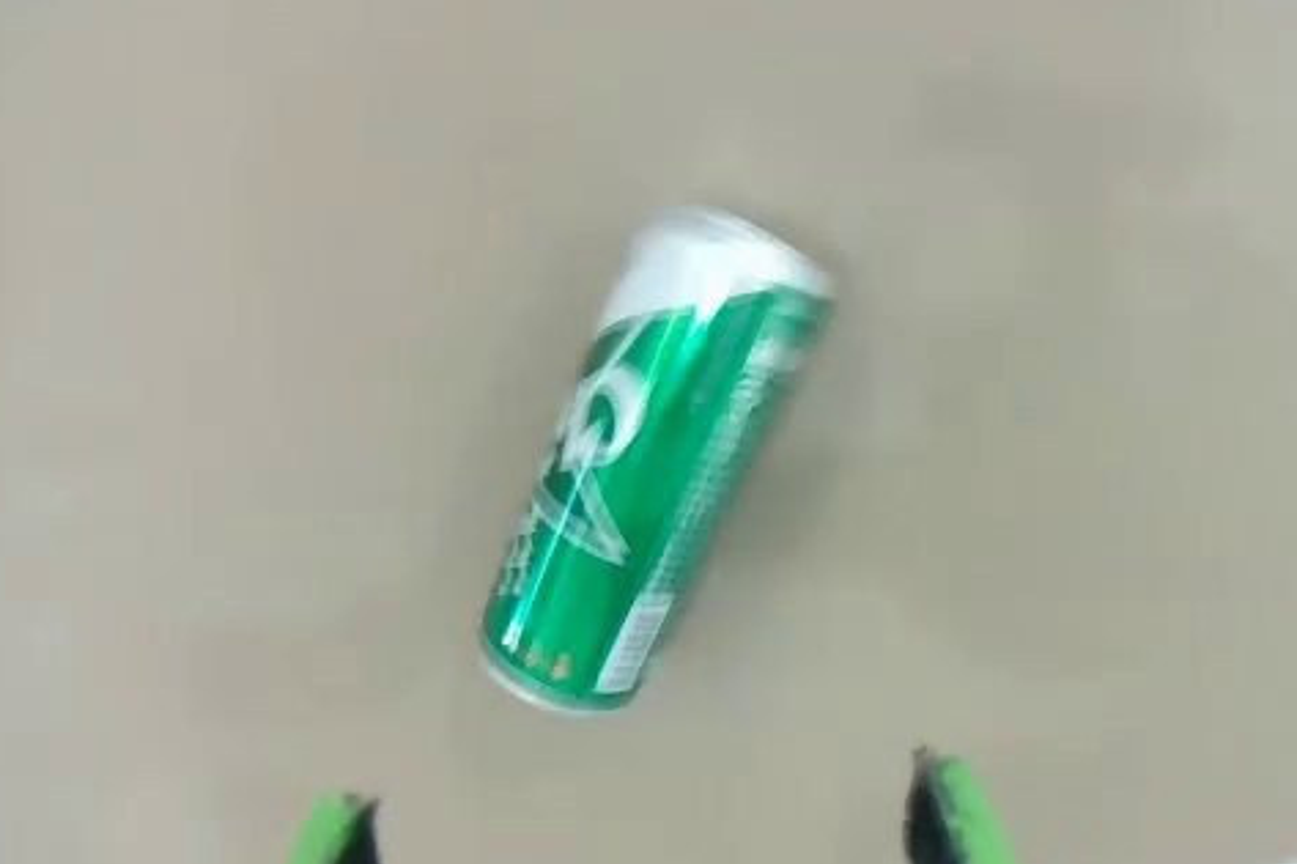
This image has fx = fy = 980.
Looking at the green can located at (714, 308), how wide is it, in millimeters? Around 49 millimeters.
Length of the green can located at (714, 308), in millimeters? Around 140 millimeters.
